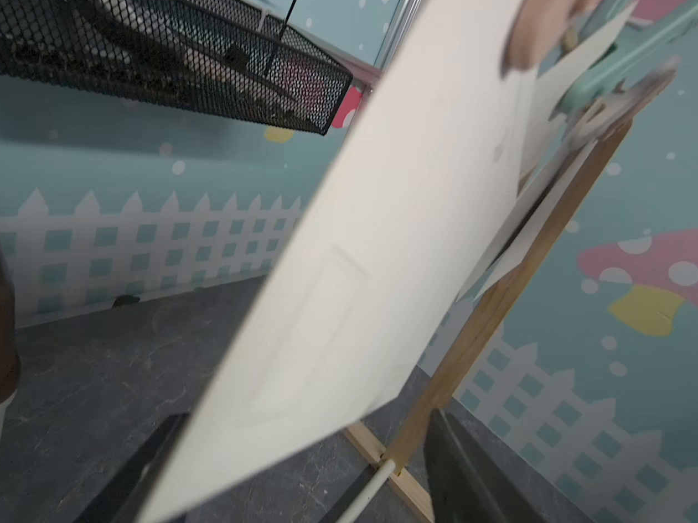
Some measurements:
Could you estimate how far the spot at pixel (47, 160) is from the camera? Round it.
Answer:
I'd estimate 15in.
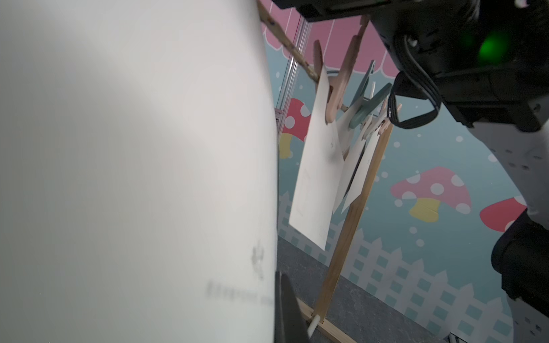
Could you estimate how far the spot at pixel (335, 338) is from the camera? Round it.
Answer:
I'd estimate 20in.
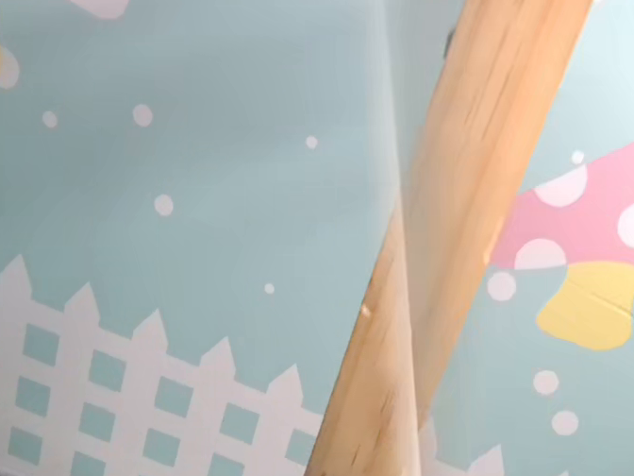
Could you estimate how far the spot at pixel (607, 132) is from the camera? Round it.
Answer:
I'd estimate 17in.
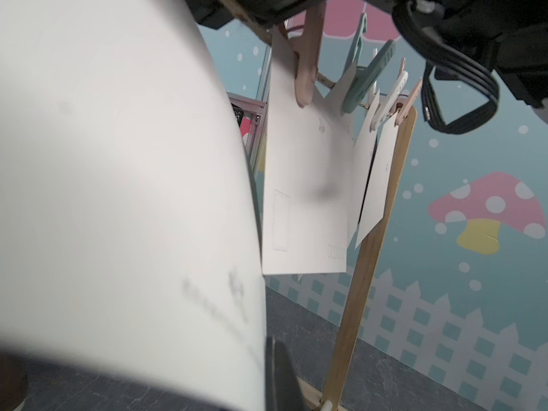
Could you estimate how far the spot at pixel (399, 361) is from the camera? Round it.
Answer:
I'd estimate 29in.
